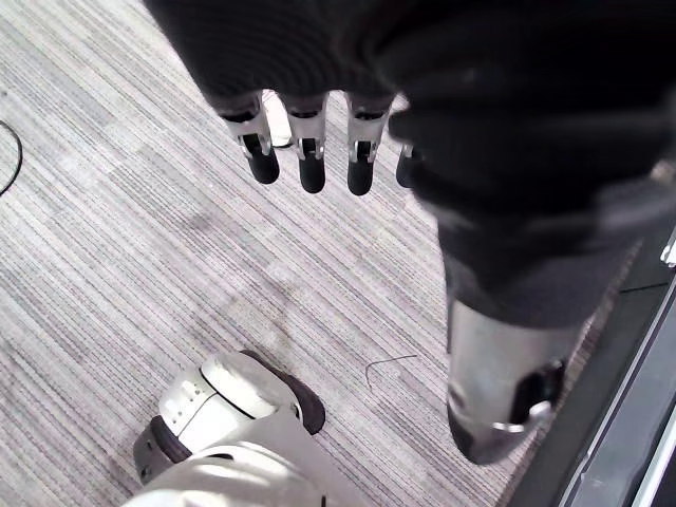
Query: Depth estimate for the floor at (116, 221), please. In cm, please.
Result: 58.3
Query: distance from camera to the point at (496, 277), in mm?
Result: 70
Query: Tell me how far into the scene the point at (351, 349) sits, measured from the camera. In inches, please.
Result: 22.9
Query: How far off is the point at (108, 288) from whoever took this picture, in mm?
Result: 551
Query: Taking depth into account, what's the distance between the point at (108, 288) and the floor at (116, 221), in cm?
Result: 12.5
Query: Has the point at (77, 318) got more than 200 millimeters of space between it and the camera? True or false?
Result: True.
